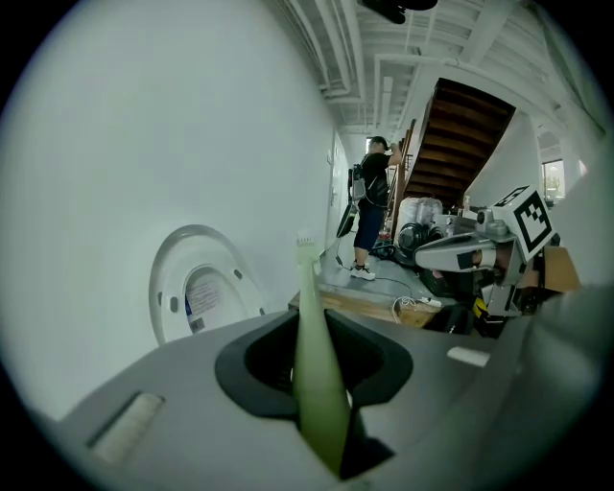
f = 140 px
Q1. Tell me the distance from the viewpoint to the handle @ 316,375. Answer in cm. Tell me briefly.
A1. 7.1 centimetres.

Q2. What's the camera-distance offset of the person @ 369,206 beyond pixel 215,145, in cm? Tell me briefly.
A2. The person @ 369,206 is 97.8 centimetres farther back.

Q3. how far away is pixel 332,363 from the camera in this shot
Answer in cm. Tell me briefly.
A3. Its depth is about 7.7 centimetres.

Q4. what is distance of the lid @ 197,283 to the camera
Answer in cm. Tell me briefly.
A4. About 36.1 centimetres.

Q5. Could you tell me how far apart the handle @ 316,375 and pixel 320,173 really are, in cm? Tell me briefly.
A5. They're about 168.8 centimetres apart.

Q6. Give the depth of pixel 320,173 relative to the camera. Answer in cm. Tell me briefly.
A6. 152.1 centimetres, roughly.

